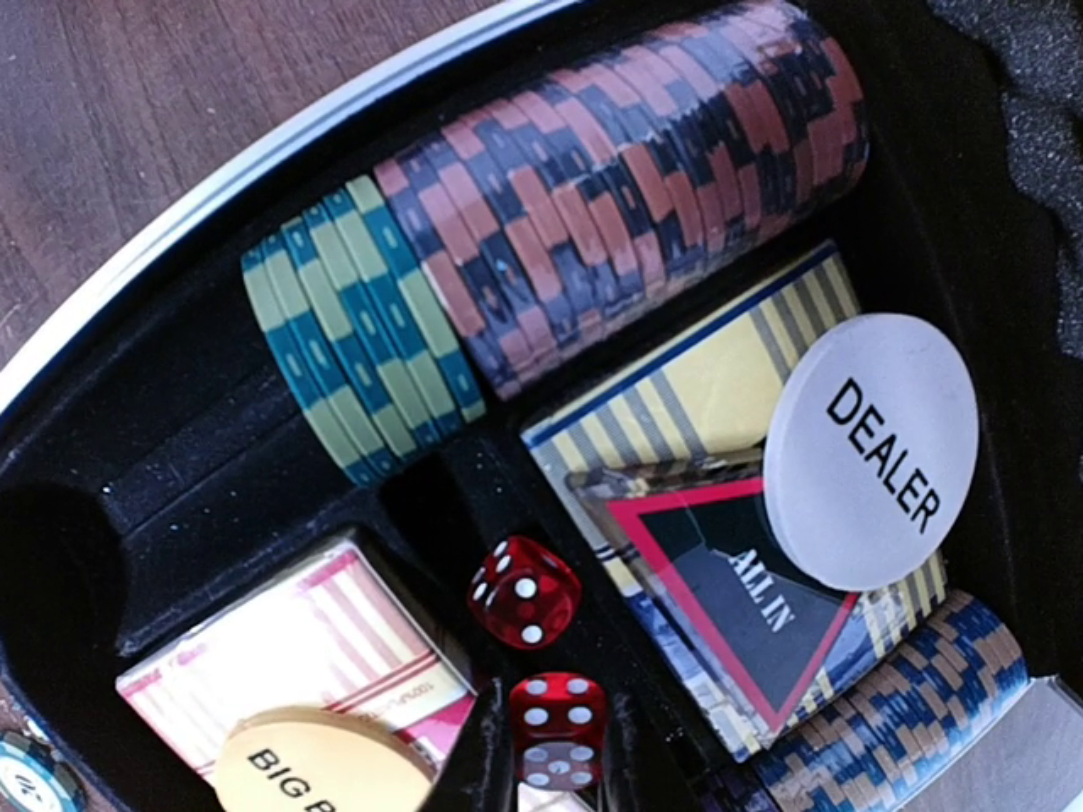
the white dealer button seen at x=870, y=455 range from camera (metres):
0.08
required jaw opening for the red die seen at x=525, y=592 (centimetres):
2
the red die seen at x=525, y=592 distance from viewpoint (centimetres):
10
